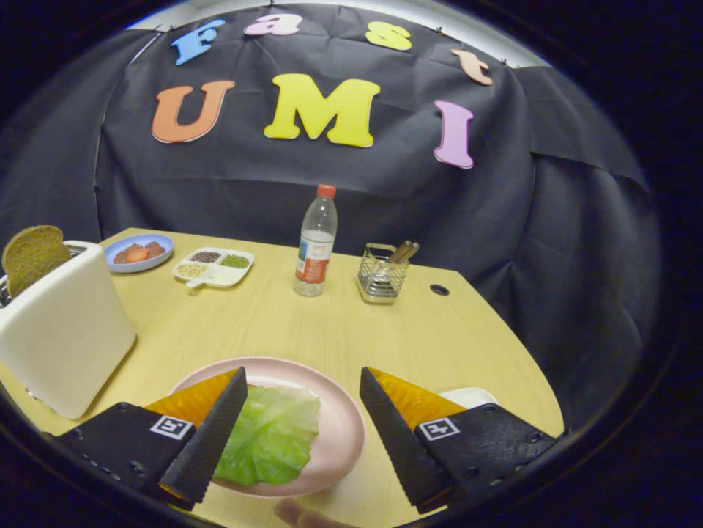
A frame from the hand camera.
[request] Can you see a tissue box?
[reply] No.
